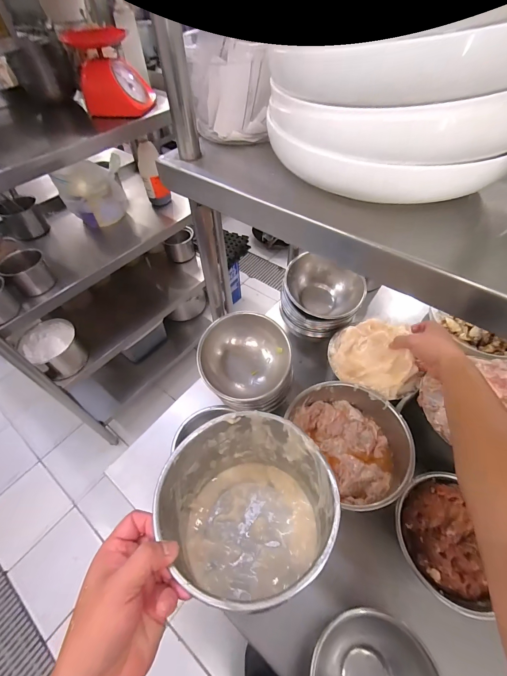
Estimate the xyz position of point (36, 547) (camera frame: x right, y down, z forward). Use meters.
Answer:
(-0.871, 0.840, 1.212)

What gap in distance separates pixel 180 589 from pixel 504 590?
0.26 meters

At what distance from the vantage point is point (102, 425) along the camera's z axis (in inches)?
50.52

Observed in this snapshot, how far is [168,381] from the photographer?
1.60 meters

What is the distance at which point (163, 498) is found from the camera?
304 millimetres

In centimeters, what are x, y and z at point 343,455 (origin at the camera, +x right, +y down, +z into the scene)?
(15.7, 20.5, 52.7)

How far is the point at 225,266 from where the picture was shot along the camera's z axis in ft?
4.68

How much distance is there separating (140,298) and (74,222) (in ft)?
1.35

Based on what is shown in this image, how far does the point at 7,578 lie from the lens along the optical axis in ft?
3.75

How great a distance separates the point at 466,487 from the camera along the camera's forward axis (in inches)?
12.94

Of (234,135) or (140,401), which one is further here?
(140,401)

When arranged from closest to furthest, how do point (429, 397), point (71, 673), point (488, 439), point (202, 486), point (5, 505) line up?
1. point (71, 673)
2. point (488, 439)
3. point (202, 486)
4. point (429, 397)
5. point (5, 505)

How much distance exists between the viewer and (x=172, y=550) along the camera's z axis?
25.8 centimetres

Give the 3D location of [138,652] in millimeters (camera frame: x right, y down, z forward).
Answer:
(-87, 239, 230)

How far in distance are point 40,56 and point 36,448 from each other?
1.46m

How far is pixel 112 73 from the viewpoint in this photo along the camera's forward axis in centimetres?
76.7

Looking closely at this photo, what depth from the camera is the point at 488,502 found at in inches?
11.63

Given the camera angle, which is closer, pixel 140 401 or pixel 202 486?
pixel 202 486

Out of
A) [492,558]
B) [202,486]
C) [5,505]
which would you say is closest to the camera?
[492,558]

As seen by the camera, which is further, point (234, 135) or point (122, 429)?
point (122, 429)

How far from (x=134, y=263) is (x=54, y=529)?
116.4cm

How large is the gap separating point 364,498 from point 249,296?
5.304 feet

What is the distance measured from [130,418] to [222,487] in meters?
1.23
